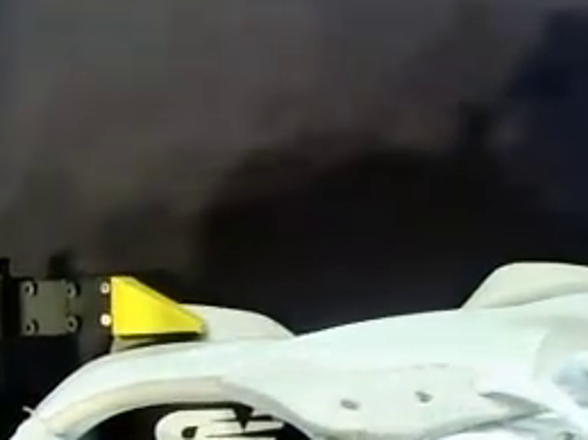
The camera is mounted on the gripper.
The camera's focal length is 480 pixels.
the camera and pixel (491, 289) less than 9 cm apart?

no

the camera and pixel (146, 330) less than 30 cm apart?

yes

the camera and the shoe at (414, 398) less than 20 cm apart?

yes

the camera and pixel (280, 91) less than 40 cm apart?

yes

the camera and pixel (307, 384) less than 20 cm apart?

yes

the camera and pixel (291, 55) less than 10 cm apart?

no

